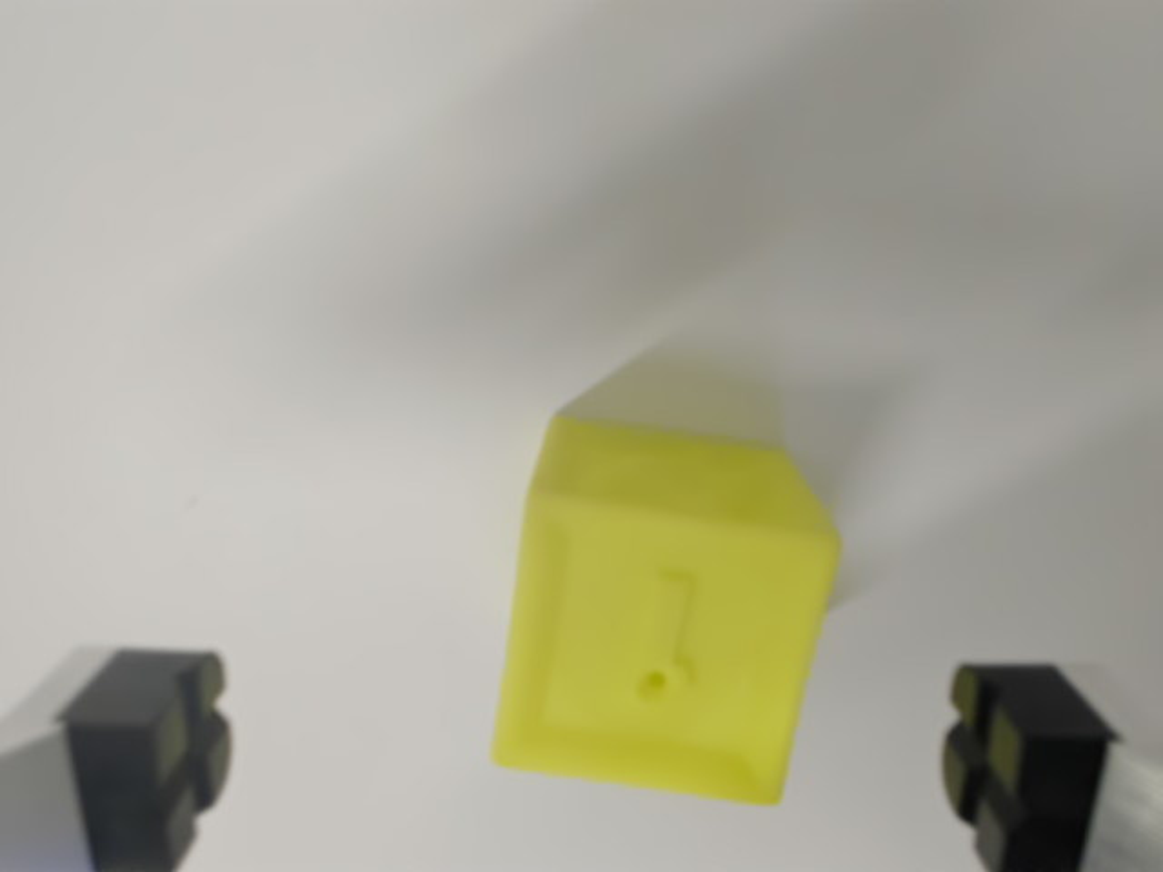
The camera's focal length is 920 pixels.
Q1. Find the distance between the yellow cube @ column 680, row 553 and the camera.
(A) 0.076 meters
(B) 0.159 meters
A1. B

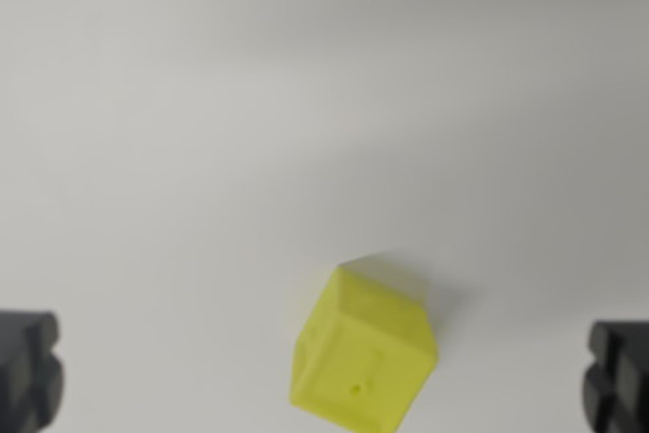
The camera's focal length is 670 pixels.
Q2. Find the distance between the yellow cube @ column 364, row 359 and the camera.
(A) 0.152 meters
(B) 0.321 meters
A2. B

